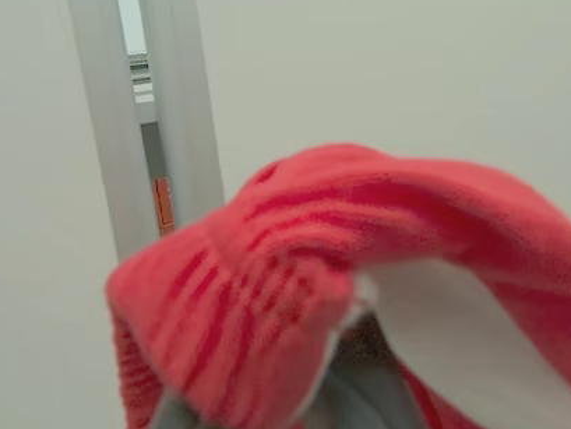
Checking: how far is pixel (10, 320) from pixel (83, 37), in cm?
That's roughly 19.4 cm.

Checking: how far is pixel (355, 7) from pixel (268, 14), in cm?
That's roughly 8.0 cm.

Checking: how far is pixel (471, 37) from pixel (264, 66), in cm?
That's roughly 21.0 cm.

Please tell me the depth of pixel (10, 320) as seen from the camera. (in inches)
Approximately 17.6 in.

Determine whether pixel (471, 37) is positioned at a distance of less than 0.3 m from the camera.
no

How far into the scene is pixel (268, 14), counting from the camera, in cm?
The depth is 51.0 cm.

